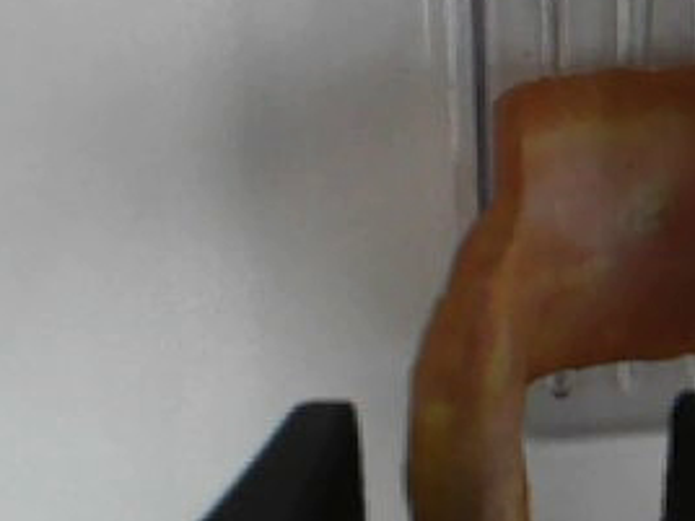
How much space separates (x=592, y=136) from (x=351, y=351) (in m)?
0.05

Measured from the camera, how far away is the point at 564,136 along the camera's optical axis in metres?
0.17

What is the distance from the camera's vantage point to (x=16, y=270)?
0.608ft

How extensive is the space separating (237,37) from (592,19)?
4.9 cm

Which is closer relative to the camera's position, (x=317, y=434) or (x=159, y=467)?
(x=317, y=434)

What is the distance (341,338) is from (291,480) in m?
0.08

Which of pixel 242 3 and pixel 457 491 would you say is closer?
pixel 457 491

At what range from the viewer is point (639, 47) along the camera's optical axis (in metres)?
0.18

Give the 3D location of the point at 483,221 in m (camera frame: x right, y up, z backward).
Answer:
(0.019, 0.005, -0.179)

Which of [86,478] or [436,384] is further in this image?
[86,478]

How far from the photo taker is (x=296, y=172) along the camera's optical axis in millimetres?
181

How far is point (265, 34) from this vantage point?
0.18 m

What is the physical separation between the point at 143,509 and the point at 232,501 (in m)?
0.10

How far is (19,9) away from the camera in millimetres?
175

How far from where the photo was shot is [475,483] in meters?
0.10

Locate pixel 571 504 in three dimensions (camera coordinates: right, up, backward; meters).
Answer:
(0.034, -0.037, -0.197)

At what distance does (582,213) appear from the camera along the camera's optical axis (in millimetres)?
178

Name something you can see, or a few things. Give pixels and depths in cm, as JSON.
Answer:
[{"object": "bacon strip", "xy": [618, 224], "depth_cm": 17.9}]
